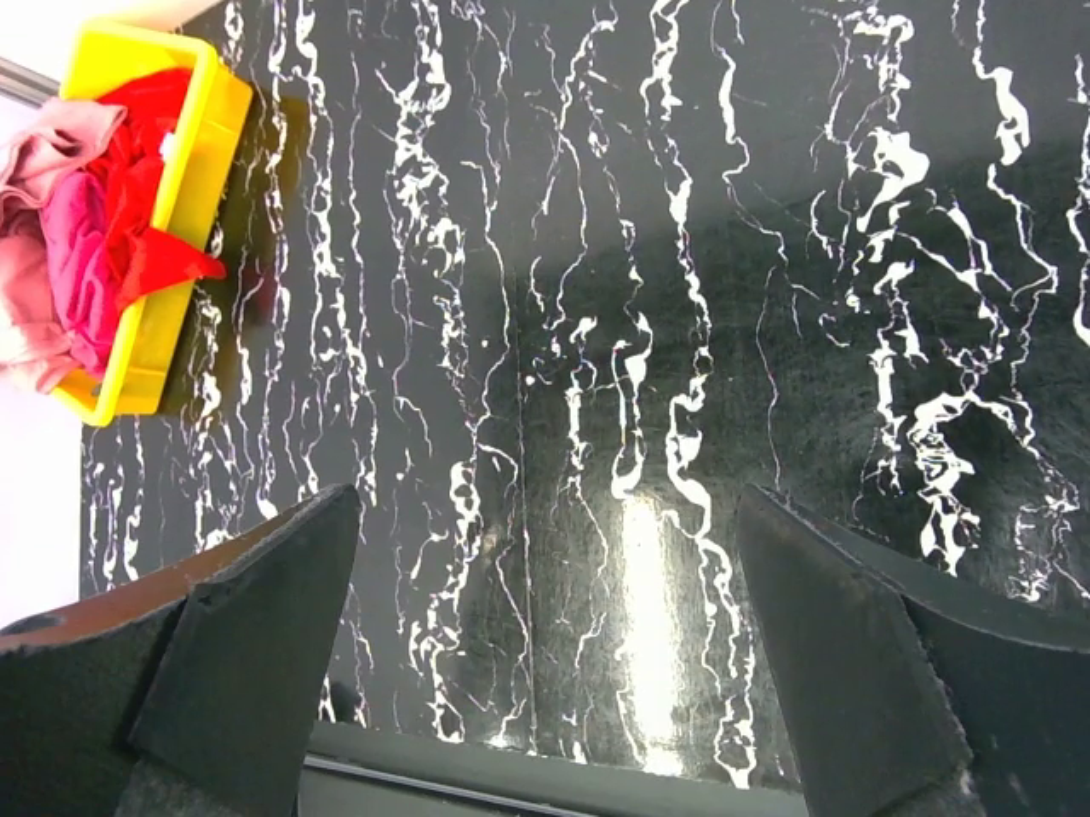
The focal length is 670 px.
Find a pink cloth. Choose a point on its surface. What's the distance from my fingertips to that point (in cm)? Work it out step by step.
Where the fingertips would meet: at (543, 503), depth ≈ 14.9 cm
Pink cloth: at (74, 217), depth ≈ 60.7 cm
Forward = object depth - fingertip depth = 60.7 - 14.9 = 45.8 cm
Right of the fingertips ≈ -43.8 cm
Down from the fingertips ≈ -20.3 cm
Straight-line distance = √(forward² + right² + down²) = √(45.8² + (-43.8)² + (-20.3)²) = 66.5 cm
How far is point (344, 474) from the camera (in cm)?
55.1
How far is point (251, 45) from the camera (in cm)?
65.4
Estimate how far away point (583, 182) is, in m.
0.462
